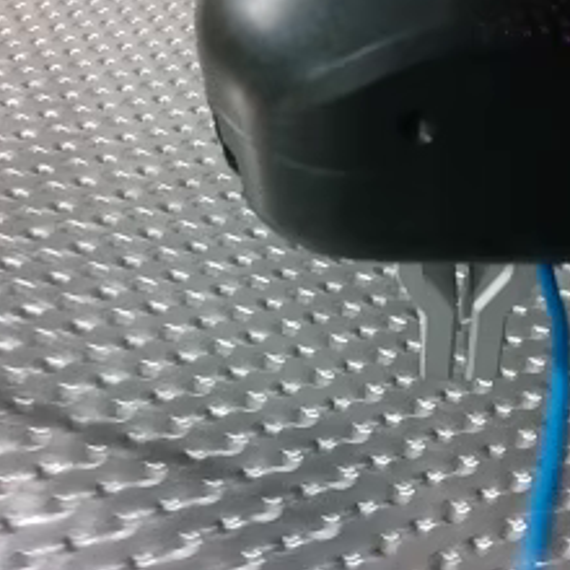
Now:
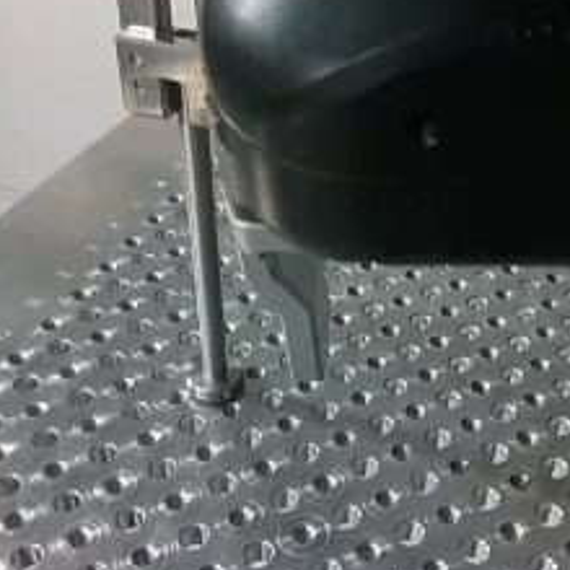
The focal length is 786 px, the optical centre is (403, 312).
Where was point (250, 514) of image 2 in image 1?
out of view
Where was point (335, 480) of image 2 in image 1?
out of view
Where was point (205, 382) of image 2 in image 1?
out of view
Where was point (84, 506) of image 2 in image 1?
out of view
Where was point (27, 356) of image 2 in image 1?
out of view
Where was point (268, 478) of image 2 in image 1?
out of view
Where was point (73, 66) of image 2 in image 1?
out of view
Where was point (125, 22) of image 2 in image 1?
out of view
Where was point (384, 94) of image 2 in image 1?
on the gripper
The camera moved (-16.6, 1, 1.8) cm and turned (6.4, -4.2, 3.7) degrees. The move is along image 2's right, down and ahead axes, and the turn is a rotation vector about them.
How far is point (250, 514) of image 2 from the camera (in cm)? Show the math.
Match in image 1: out of view, so can't triangulate
Estimated depth ≈ 23.7 cm
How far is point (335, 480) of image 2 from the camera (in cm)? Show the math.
Match in image 1: out of view, so can't triangulate
Estimated depth ≈ 25.0 cm
